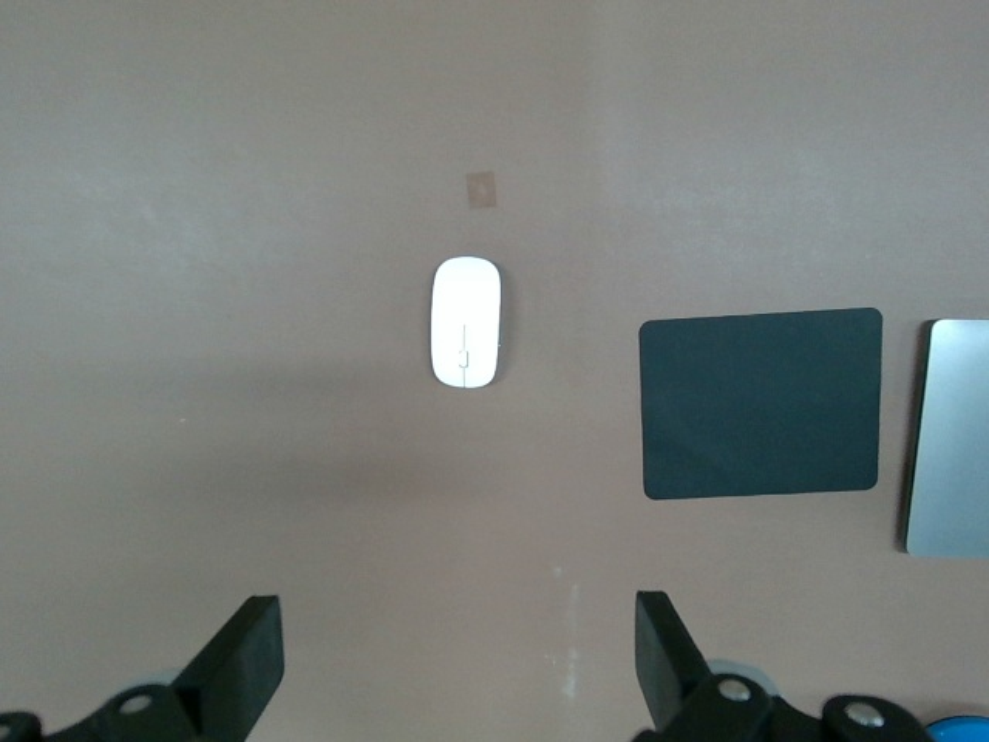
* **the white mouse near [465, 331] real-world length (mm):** 113
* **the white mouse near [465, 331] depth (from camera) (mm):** 519
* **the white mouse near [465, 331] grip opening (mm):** 58
